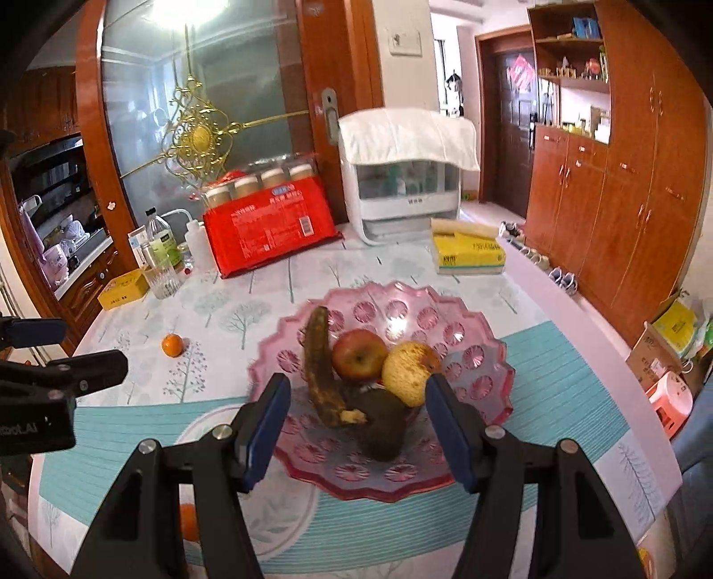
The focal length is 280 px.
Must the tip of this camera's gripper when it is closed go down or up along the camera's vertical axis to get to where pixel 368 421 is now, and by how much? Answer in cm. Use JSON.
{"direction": "down", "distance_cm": 6.5}

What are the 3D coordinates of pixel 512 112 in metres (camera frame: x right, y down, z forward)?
(1.679, -2.112, 2.031)

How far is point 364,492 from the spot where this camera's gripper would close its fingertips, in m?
0.111

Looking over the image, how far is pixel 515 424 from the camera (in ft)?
0.840

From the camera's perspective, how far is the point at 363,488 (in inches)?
6.84

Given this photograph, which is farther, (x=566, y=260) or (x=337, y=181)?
(x=566, y=260)

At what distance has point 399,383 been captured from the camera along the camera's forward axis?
0.267m

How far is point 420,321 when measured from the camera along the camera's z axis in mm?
354

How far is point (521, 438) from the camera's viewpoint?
0.792 feet

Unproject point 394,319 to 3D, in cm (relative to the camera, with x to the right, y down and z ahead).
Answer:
(5.0, 1.8, 36.6)

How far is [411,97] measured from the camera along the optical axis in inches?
21.52

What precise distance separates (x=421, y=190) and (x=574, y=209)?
163.1 centimetres

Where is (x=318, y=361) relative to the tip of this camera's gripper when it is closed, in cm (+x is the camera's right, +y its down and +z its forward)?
(-4.4, 2.4, 16.6)

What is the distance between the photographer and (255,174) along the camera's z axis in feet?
1.770

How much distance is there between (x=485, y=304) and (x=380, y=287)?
188mm

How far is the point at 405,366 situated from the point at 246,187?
0.507 metres

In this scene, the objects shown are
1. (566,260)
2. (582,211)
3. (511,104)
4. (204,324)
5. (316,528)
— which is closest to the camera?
(316,528)

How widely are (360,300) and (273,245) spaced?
299 mm

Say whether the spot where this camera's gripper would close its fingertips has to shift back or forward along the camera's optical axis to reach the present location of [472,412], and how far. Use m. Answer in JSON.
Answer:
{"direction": "back", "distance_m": 0.044}

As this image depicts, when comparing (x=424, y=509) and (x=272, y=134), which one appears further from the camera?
(x=272, y=134)

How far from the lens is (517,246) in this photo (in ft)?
6.372

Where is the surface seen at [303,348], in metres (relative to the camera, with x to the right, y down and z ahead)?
(-0.063, 0.048, 0.310)

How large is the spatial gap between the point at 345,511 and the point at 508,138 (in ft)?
11.150

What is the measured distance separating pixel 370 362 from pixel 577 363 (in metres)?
0.309

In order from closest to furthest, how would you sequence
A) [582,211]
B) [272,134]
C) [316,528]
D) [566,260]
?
[316,528] → [272,134] → [582,211] → [566,260]

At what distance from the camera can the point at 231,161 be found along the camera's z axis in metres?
0.600

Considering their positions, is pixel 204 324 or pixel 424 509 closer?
pixel 424 509
